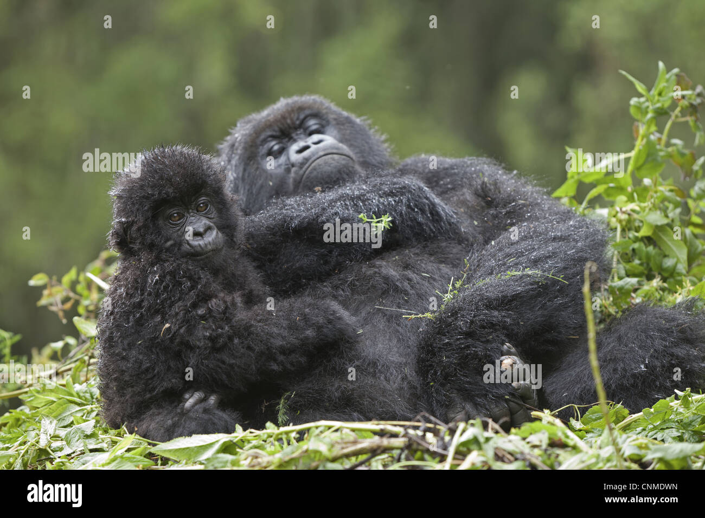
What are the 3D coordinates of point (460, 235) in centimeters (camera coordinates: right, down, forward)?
(53, -12, 330)

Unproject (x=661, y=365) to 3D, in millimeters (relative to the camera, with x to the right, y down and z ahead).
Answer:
(1198, 413, 2629)

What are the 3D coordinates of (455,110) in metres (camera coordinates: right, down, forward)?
(1.52, -2.20, 10.03)

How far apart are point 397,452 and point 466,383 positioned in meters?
0.68

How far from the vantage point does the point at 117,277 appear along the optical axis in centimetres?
269

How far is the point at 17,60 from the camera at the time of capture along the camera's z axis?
791 centimetres

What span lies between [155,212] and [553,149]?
7.00 meters

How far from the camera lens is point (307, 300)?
262cm

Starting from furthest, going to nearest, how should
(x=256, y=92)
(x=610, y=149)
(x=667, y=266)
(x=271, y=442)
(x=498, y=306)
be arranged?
(x=256, y=92) → (x=610, y=149) → (x=667, y=266) → (x=498, y=306) → (x=271, y=442)

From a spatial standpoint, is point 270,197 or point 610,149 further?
point 610,149

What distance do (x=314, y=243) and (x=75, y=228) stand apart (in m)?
5.30

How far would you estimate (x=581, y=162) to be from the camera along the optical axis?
12.4 feet

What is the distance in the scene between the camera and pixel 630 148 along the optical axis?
24.7ft

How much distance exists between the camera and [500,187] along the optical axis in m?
3.62

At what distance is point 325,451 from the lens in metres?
1.86

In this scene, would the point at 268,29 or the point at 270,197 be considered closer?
the point at 270,197

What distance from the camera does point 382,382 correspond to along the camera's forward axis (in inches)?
104

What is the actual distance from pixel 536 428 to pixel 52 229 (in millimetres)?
6838

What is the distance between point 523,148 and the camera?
8.69 metres

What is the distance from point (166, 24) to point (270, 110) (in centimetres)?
515

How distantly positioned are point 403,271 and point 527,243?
0.57 m

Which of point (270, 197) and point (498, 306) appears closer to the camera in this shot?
point (498, 306)

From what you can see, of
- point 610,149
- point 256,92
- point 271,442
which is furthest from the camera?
point 256,92
